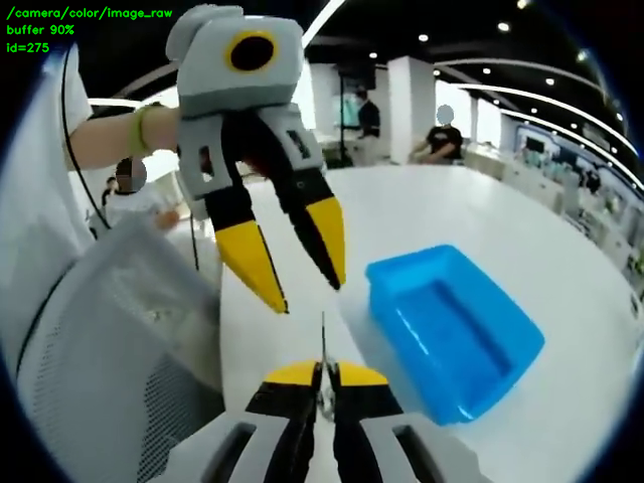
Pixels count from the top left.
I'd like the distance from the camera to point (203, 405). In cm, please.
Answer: 14.4
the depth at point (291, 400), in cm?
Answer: 6.3
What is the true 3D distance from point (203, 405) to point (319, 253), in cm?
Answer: 18.5
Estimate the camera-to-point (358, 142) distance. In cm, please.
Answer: 199.6
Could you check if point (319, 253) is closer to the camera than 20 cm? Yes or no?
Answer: Yes
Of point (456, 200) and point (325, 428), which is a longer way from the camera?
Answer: point (456, 200)
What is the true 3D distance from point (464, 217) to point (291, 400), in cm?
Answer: 50.0
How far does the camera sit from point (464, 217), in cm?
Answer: 40.7
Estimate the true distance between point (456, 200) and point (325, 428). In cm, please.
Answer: 59.6
